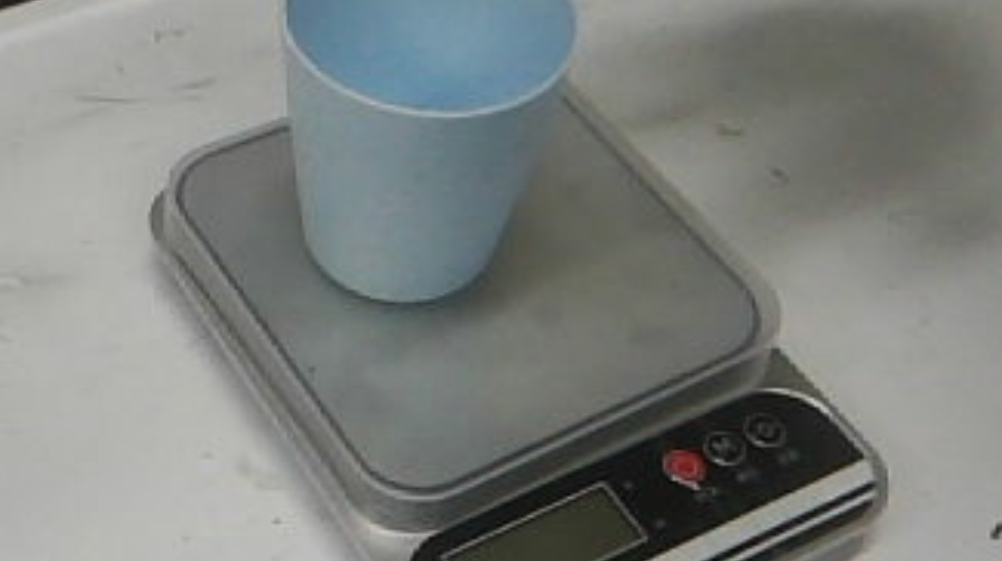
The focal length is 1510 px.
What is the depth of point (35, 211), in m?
0.502
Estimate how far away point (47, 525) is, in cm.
42.9
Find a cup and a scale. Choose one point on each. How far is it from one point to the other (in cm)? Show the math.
Cup: at (430, 35), depth ≈ 42.1 cm
Scale: at (574, 457), depth ≈ 42.1 cm
Offset in the image plane ≈ 12.4 cm
Depth offset = 42.1 - 42.1 = 0.0 cm
Straight-line distance = √(offset in the image plane² + depth offset²) = √(12.4² + 0.0²) = 12.4 cm
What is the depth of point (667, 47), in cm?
56.6
